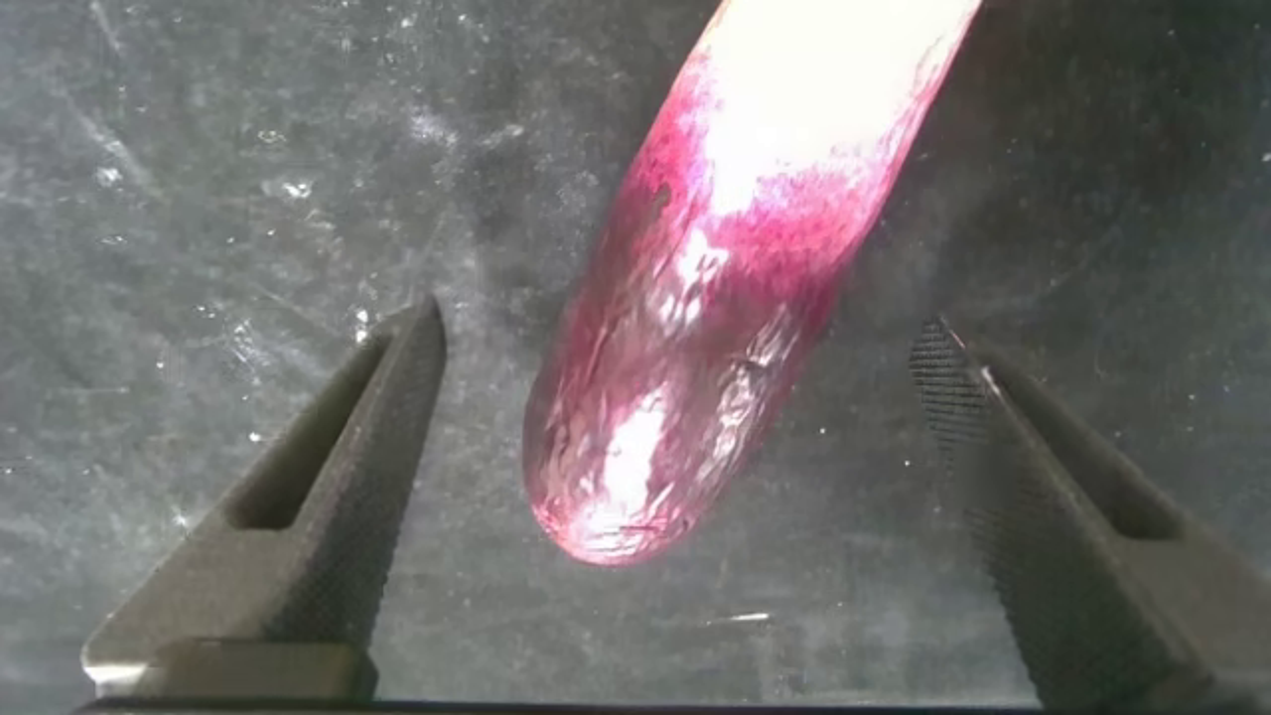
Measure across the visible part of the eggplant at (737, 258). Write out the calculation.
Physical span ≈ 3.8 cm
Opposite edges: (616, 198), (829, 305)
Span in the image = sqrt((829 - 616)^2 + (305 - 198)^2) = 238 px
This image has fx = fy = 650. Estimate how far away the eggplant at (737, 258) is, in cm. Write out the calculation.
Distance = focal length * physical span / span in the image = 650 * 3.8 / 238 = 10.4 cm
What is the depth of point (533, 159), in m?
0.12
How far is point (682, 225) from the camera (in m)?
0.10
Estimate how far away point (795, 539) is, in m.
0.18
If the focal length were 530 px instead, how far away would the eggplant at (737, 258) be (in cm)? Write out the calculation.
Distance = focal length * physical span / span in the image = 530 * 3.8 / 238 = 8.5 cm
